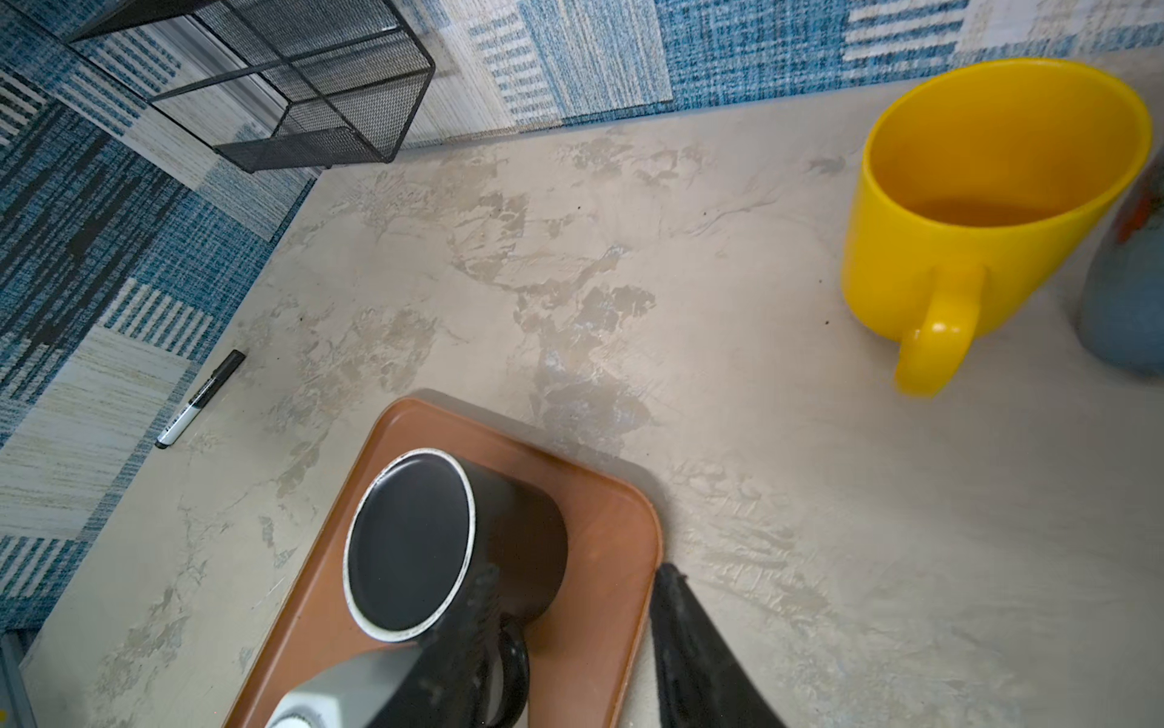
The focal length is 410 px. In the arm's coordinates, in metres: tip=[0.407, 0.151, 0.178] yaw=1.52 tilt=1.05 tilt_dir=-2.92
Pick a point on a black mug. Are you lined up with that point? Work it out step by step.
Black mug: at (446, 519)
Spot straight below the gripper: (694, 603)
Error right in the picture ≈ -0.091 m
Error up in the picture ≈ 0.031 m
Picture right, in the arm's axes = (cos(yaw), sin(yaw)) = (cos(1.52), sin(1.52)) = (0.051, 0.999)
Picture up, in the arm's axes = (-sin(yaw), cos(yaw)) = (-0.999, 0.051)
Move = error right × picture right + error up × picture up = -0.091 × (0.051, 0.999) + 0.031 × (-0.999, 0.051) = (-0.036, -0.089) m
New position = tip + move = (0.407, 0.151) + (-0.036, -0.089) = (0.371, 0.062) m
Length of the move = √((-0.036)² + (-0.089)²) = 0.096 m
Lined up (within 0.02 m)? 0.096 ≥ 0.02, so no
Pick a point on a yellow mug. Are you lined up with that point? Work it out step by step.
Yellow mug: at (1004, 155)
Spot straight below the gripper: (694, 603)
Error right in the picture ≈ 0.179 m
Error up in the picture ≈ 0.167 m
Picture right, in the arm's axes = (cos(yaw), sin(yaw)) = (cos(1.52), sin(1.52)) = (0.051, 0.999)
Picture up, in the arm's axes = (-sin(yaw), cos(yaw)) = (-0.999, 0.051)
Move = error right × picture right + error up × picture up = 0.179 × (0.051, 0.999) + 0.167 × (-0.999, 0.051) = (-0.158, 0.187) m
New position = tip + move = (0.407, 0.151) + (-0.158, 0.187) = (0.249, 0.338) m
Length of the move = √((-0.158)² + 0.187²) = 0.245 m
Lined up (within 0.02 m)? 0.245 ≥ 0.02, so no
